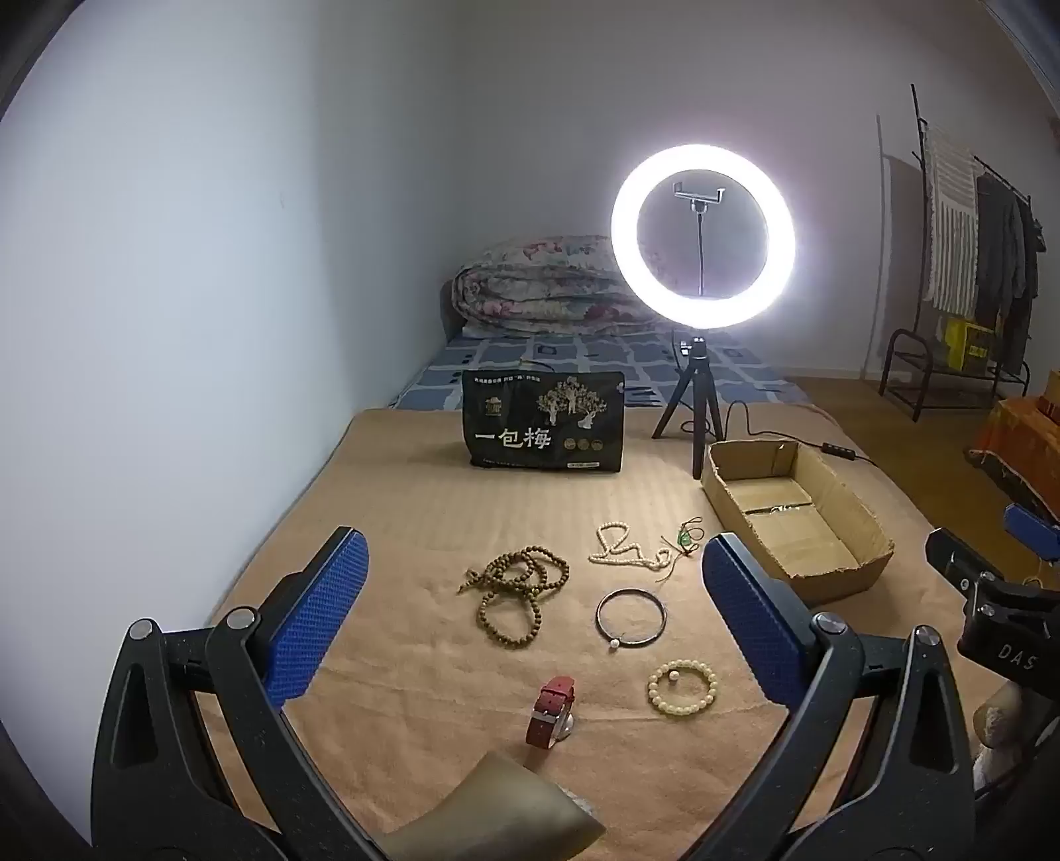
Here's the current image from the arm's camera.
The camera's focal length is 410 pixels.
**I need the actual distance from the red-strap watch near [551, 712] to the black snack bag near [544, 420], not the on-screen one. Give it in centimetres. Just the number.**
40.7

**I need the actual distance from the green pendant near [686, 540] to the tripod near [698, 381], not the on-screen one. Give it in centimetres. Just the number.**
24.0

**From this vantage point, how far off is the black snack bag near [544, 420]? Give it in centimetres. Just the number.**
58.3

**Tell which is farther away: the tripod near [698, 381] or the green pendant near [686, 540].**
tripod

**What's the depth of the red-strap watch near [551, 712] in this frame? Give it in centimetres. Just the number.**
23.0

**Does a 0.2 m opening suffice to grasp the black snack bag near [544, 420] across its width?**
Yep.

